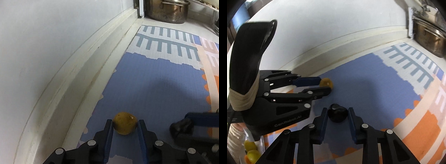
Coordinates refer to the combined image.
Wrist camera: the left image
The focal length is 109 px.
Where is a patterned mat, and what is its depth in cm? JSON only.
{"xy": [161, 84], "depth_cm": 16.9}
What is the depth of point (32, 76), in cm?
8.4
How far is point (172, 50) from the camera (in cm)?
22.1
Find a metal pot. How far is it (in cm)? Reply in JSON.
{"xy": [165, 10], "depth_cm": 29.4}
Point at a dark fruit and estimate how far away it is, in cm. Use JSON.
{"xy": [180, 127], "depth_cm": 10.8}
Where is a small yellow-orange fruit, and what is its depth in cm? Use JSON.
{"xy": [124, 123], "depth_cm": 11.5}
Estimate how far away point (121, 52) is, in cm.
22.0
